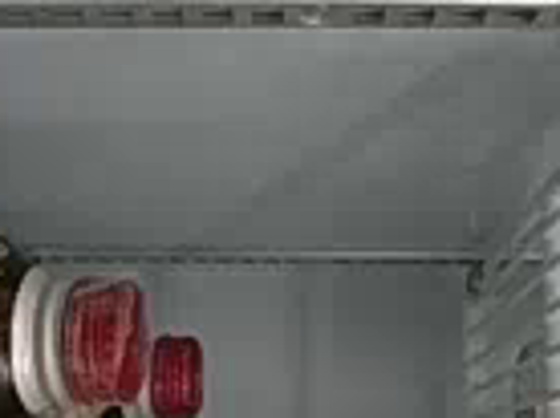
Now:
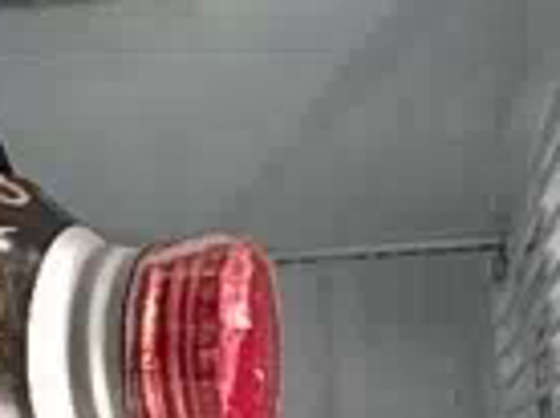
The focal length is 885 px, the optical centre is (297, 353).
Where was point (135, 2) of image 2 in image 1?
[229, 30]
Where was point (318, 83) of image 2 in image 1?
[364, 111]
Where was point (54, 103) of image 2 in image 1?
[112, 105]
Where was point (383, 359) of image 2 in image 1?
[356, 358]
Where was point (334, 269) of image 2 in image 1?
[315, 270]
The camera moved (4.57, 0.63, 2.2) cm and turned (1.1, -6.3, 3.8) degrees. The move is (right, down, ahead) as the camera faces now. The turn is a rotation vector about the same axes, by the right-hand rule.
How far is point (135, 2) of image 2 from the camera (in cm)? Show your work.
In image 1: (229, 30)
Lens distortion: small
Corrected for the turn = (229, 30) rotated by (-1.1, 6.3, -3.8) degrees = (306, 52)
Shift in x = 306 - 135 = 171 px
Pixels from centre = 306 - 297 = 9 px
Depth = (focal length * move right - pixels from centre * move ahead) / shift = (885 * 4.57 - 9 * 2.2) / 171 = (4044.45 - 19.8) / 171 = 4024.65 / 171 = 23.5 cm
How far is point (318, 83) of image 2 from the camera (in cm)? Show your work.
In image 1: (364, 111)
Lens distortion: small
Corrected for the turn = (364, 111) rotated by (-1.1, 6.3, -3.8) degrees = (447, 119)
Shift in x = 447 - 318 = 129 px
Pixels from centre = 447 - 297 = 150 px
Depth = (focal length * move right - pixels from centre * move ahead) / shift = (885 * 4.57 - 150 * 2.2) / 129 = (4044.45 - 330) / 129 = 3714.45 / 129 = 28.8 cm
